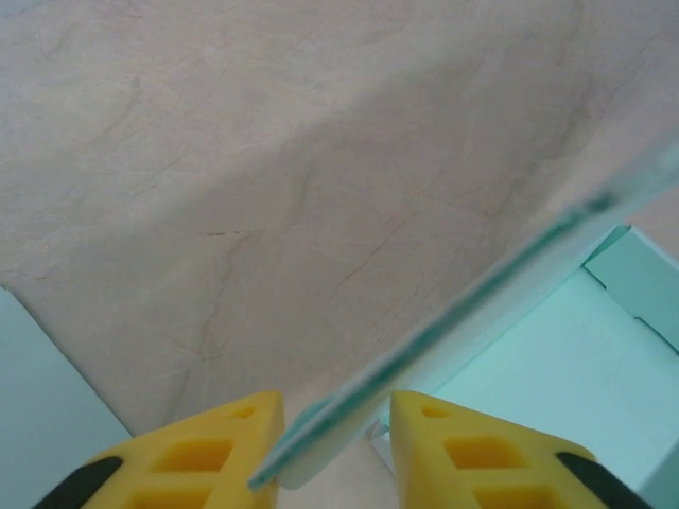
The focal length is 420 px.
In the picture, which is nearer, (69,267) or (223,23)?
(69,267)

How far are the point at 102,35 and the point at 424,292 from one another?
0.293m

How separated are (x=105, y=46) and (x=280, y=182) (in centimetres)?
17.8

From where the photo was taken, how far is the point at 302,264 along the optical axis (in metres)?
0.222

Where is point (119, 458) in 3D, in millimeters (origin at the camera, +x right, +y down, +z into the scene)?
(-33, 32, 64)

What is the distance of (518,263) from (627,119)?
5.70 inches

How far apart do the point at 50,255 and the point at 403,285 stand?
7.44 inches

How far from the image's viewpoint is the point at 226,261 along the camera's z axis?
8.74 inches

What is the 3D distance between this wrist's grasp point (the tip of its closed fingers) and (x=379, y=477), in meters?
0.106

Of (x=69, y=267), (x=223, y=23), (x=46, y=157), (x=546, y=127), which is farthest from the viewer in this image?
(x=223, y=23)

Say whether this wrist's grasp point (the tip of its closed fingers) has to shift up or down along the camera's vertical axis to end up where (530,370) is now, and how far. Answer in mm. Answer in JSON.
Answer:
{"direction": "down", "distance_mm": 20}

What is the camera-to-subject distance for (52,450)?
17.8cm

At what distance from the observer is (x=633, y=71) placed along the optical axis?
0.297 meters

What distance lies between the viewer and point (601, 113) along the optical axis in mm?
278

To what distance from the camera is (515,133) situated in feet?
0.879

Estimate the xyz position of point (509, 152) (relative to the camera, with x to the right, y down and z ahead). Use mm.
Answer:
(111, -65, 261)

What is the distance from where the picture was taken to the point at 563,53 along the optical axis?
0.304 meters

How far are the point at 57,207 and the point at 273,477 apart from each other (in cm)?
22.2

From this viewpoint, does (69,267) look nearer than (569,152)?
Yes

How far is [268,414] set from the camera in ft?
0.257

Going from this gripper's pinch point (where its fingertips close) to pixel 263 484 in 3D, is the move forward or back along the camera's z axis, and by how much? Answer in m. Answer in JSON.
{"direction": "back", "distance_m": 0.021}

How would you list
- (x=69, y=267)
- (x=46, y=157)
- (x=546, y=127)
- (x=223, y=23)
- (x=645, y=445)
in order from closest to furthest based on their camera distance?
(x=645, y=445), (x=69, y=267), (x=46, y=157), (x=546, y=127), (x=223, y=23)

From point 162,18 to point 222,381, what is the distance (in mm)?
275

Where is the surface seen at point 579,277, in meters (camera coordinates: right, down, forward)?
(0.132, 0.012, 0.222)

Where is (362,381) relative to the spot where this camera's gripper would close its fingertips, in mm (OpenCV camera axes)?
(12, 22, 98)

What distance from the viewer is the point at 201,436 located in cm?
7.1

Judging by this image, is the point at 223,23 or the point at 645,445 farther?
the point at 223,23
